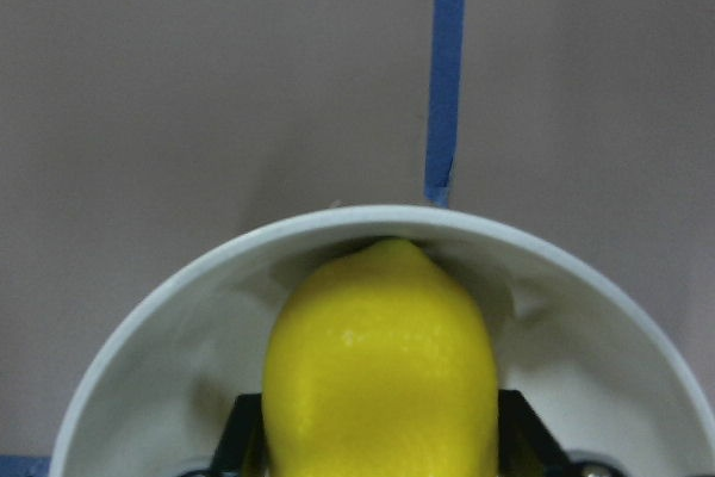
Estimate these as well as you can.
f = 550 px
Q1. My fingers need to get to the bowl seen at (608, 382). Left or right, up or down, forward or back, by how much each in inches?
A1. right: 3.0 inches, up: 0.1 inches and forward: 0.7 inches

Q2. Are my fingertips within 0.5 inches of the lemon? True or false?
A2. false

